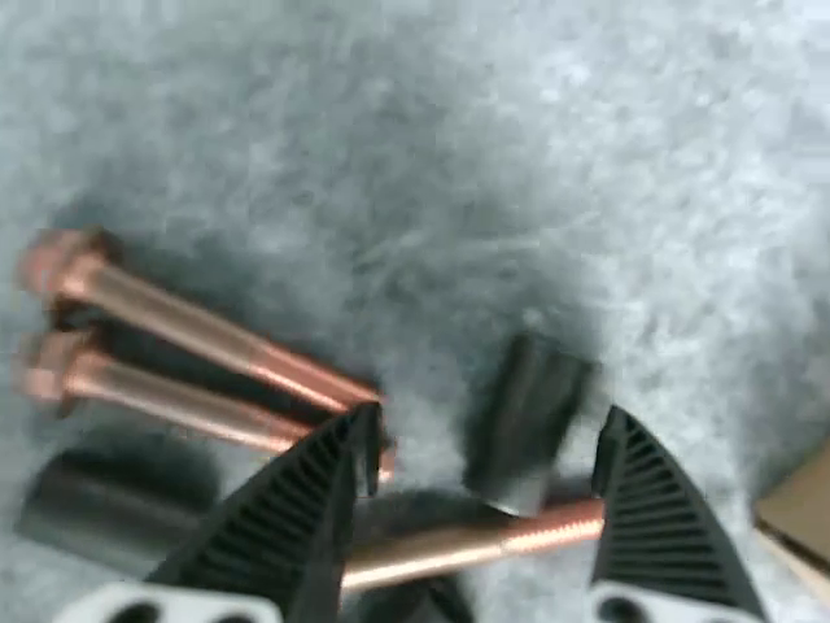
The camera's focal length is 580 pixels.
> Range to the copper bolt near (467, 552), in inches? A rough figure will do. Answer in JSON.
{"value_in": 4}
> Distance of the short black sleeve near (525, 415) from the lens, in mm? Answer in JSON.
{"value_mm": 108}
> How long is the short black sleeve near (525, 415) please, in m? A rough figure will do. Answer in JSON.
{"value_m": 0.03}
